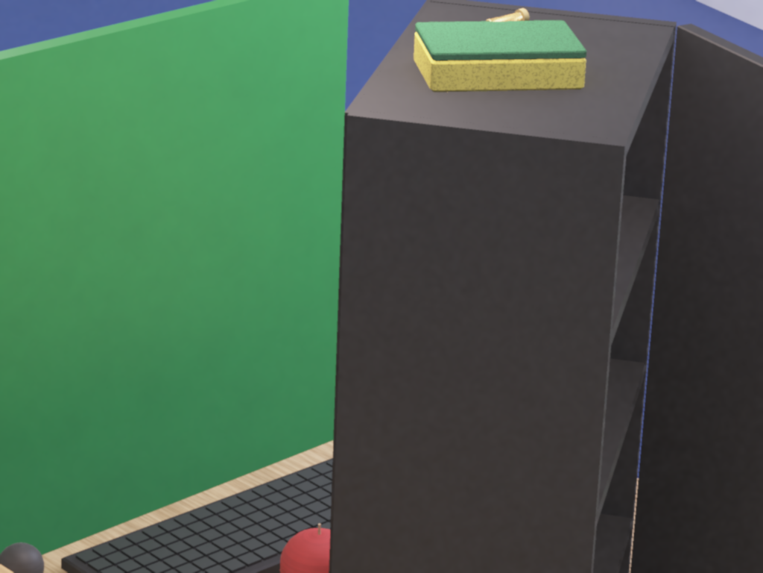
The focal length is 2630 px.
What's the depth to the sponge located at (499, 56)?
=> 189 centimetres
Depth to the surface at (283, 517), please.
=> 250 centimetres
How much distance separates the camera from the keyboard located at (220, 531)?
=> 247 centimetres
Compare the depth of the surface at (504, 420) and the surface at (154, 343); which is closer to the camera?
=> the surface at (504, 420)
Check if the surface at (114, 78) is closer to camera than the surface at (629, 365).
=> no
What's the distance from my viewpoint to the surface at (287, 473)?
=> 262 centimetres
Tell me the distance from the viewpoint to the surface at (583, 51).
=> 190 centimetres
